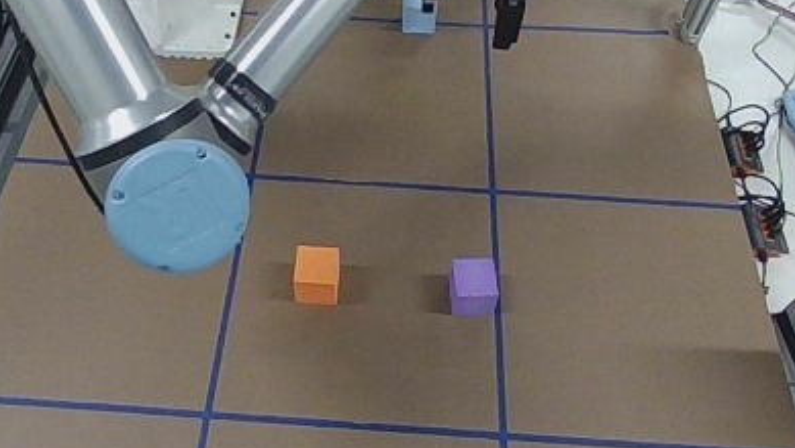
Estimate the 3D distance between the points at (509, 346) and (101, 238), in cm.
64.5
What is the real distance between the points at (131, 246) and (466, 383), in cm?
58.8
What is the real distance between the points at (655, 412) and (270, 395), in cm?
52.2
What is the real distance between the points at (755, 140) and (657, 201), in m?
0.290
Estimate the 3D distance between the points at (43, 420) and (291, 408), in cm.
33.1
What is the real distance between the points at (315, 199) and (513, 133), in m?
0.367
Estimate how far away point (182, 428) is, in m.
1.008
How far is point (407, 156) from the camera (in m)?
1.274
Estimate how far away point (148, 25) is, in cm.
142.9
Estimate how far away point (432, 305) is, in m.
1.111
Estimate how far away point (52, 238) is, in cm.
117.9
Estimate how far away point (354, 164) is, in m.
1.263
